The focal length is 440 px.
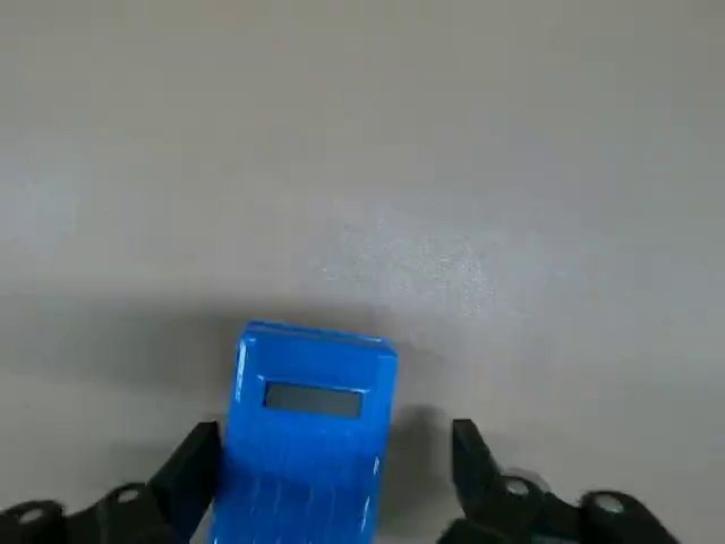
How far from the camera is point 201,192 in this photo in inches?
6.67

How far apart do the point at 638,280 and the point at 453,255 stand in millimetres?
75

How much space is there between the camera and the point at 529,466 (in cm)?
16.8

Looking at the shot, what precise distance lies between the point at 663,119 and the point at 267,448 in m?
0.197

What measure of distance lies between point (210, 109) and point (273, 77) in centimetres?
2.8

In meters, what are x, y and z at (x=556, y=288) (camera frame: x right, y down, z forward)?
(0.076, 0.006, 0.173)

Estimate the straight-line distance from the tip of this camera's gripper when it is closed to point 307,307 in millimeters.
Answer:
45

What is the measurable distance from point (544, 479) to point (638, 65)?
17.2 cm

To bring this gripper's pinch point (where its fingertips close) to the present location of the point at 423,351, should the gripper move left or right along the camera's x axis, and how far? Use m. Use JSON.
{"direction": "right", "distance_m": 0.031}

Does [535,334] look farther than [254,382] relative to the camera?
Yes

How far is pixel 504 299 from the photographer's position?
6.75 inches

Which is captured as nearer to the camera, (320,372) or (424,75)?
(320,372)

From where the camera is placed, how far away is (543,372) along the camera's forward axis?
17.0cm

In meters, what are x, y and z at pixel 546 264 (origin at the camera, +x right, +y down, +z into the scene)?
(0.072, -0.004, 0.173)

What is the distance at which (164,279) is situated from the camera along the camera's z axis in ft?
0.547

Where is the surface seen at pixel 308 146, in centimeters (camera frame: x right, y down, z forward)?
(-2.2, -5.0, 17.2)

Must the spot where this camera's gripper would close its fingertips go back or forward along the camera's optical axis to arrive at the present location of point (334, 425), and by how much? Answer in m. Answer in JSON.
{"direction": "back", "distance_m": 0.022}

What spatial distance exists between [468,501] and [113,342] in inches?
5.35

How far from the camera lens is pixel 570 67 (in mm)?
179

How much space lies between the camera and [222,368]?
16.5 cm

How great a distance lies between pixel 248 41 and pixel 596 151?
147 millimetres

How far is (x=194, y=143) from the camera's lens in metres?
0.170

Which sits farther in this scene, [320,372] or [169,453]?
[169,453]

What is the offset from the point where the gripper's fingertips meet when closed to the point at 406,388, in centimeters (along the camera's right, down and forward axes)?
(2.5, -1.1, 1.2)

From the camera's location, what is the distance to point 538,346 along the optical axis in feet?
0.561
